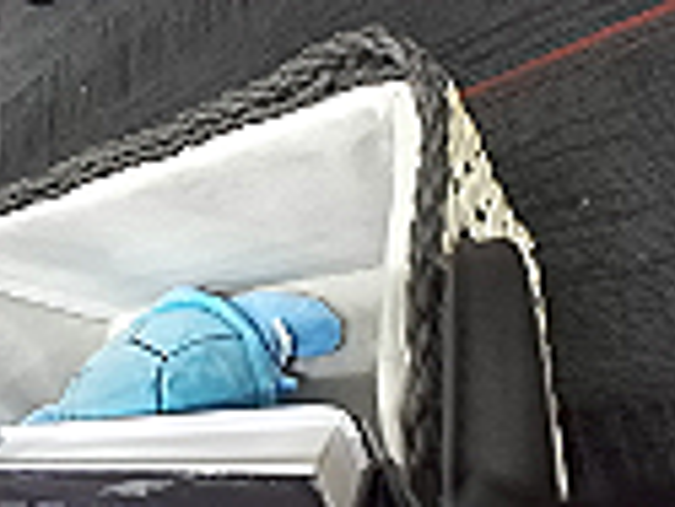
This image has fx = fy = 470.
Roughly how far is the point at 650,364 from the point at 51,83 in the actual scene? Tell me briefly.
Estimated: 0.925 m.
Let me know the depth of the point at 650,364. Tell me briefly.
0.279 m, roughly.
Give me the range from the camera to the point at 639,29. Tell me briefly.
Its depth is about 0.316 m.
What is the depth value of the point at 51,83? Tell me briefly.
0.803 m or so.
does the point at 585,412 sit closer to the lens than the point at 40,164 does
Yes.
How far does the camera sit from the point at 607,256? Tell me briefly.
Its depth is about 0.303 m.
